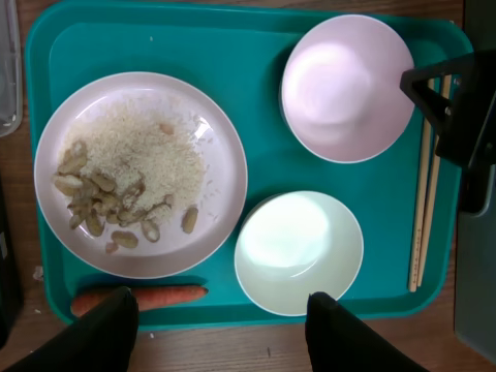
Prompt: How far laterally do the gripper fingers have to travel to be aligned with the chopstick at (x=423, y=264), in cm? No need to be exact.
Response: right: 22

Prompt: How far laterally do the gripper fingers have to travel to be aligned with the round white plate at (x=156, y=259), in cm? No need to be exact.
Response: left: 6

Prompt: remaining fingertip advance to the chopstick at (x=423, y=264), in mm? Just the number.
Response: 221

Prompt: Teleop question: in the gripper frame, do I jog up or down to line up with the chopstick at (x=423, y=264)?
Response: down

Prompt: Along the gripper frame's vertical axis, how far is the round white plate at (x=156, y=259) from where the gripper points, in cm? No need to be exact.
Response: down: 13

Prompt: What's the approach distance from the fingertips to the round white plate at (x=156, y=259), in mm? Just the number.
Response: 190

